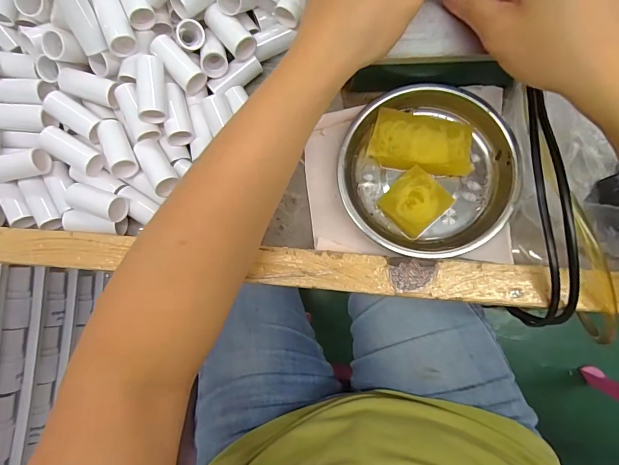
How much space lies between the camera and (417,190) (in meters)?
0.295

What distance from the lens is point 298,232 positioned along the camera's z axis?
1.009 feet

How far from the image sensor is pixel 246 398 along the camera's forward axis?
1.326 ft

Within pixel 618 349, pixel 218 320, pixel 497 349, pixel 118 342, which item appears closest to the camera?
pixel 118 342

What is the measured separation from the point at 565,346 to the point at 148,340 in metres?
0.952

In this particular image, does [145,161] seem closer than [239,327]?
Yes

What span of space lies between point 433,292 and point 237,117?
0.592 feet

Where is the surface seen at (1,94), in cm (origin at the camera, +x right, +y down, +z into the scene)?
(-25.7, -11.5, 30.1)

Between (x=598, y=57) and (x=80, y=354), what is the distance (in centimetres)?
31.7

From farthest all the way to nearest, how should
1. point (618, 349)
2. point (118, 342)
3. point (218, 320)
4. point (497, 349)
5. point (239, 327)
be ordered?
point (618, 349) > point (239, 327) > point (497, 349) > point (218, 320) > point (118, 342)

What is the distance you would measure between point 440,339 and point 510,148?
7.74 inches

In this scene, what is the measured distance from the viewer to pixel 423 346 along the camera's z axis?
39.2 cm

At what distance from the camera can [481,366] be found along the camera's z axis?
38.5 cm

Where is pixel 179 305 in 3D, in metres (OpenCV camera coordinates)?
(-0.073, 0.041, 0.208)

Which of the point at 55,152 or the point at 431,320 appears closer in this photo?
the point at 55,152

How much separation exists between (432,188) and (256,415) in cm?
29.0

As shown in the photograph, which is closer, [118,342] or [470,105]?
[118,342]

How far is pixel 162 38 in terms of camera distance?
0.955 feet

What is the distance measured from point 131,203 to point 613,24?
1.061 ft

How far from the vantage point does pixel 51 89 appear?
297 mm

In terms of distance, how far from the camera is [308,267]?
28.3 cm

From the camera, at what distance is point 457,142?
29.6 centimetres

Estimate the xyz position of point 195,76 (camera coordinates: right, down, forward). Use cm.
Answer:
(-8.9, -12.0, 28.8)
